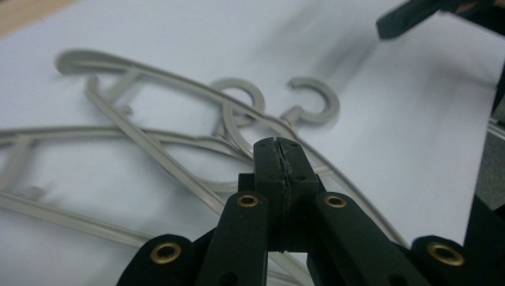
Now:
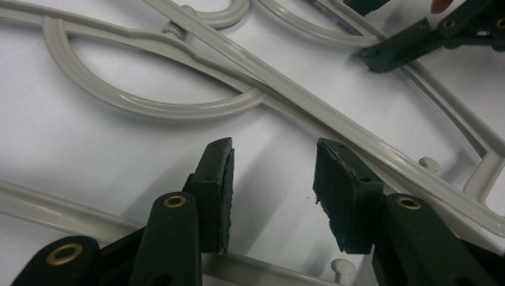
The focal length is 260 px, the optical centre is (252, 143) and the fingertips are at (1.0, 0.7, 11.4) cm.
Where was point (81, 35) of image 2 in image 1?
[167, 141]
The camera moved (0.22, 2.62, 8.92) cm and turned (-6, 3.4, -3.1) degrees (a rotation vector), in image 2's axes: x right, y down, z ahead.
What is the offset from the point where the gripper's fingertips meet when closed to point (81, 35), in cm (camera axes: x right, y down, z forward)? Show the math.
Match in image 1: (167, 141)
Lens distortion: small
With the camera's turn undone = (167, 141) rotated by (6, -3.4, 3.1) degrees = (150, 108)
Parallax in y = 108 − 35 = 73 px
Pixels from centre = 108 − 143 = -35 px
Depth = (focal length × move down − pixels from centre × move ahead) ÷ parallax = (260 × 2.62 − (-35) × 8.92) ÷ 73 = (681.2 − (-312.2)) ÷ 73 = 993.4 ÷ 73 = 13.6 cm
Right of the camera ≈ -9.1 cm
Down from the camera ≈ -5.7 cm
Offset = (right, down, depth) − fingertips = (-9.1, -5.7, 13.6) − (1.0, 0.7, 11.4) = (-10.1, -6.4, 2.2) cm
If I closed now, would that point be between the fingertips? no
